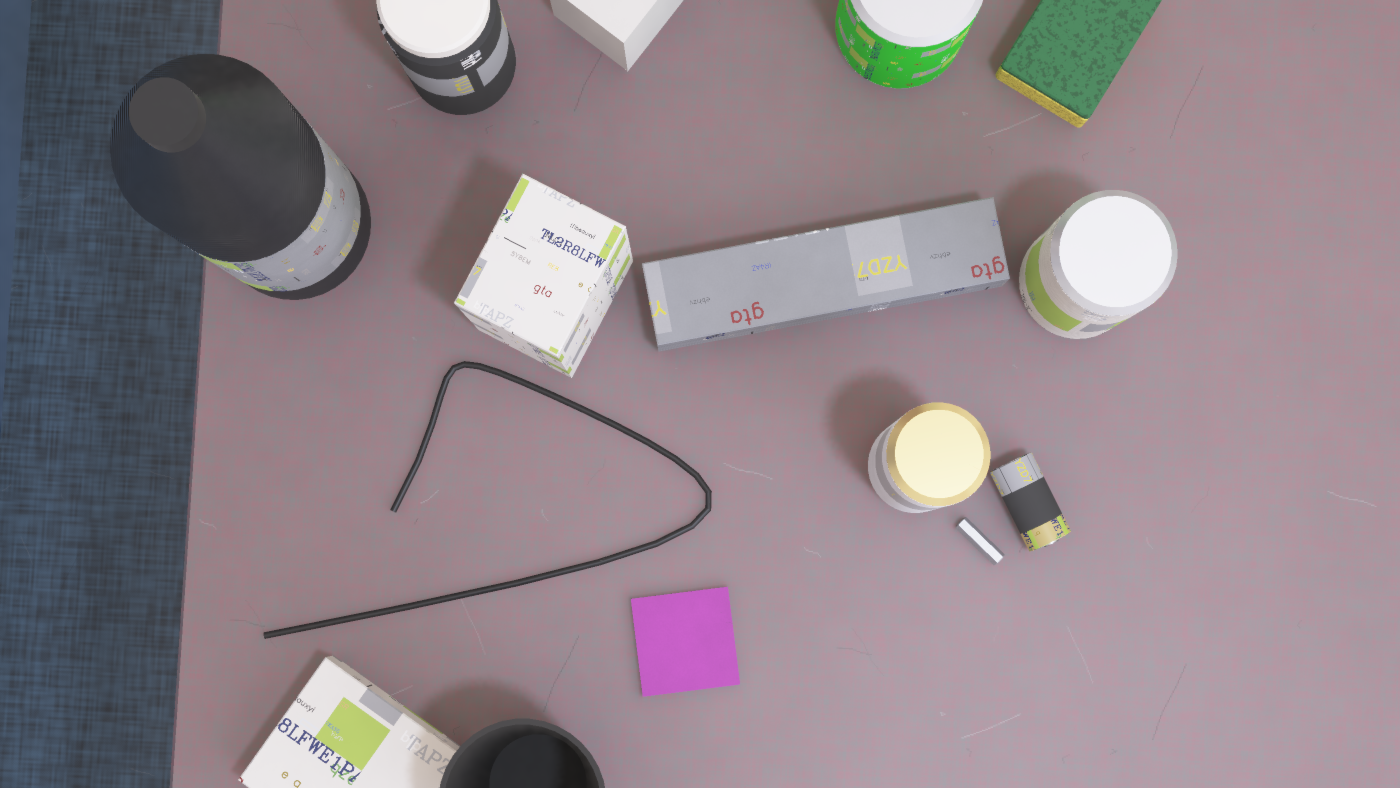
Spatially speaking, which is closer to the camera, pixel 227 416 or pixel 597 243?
pixel 597 243

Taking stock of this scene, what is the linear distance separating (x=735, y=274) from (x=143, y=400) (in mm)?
845

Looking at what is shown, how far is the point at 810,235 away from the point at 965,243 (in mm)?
86

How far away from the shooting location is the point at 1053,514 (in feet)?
4.047

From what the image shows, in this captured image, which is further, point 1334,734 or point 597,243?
point 1334,734

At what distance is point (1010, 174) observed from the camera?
4.178ft

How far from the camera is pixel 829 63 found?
127.8 cm

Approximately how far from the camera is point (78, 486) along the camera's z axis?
1904mm

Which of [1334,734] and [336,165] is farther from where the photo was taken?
[1334,734]

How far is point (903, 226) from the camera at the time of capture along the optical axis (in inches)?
48.60

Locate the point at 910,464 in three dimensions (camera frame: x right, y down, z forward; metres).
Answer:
(0.107, 0.036, 1.126)

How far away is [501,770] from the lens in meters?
1.242

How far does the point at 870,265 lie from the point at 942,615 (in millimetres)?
202

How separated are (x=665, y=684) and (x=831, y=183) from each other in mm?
300

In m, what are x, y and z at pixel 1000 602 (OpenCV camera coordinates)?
(0.170, 0.118, 1.254)

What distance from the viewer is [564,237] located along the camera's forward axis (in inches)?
44.90

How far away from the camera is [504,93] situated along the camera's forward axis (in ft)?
4.165
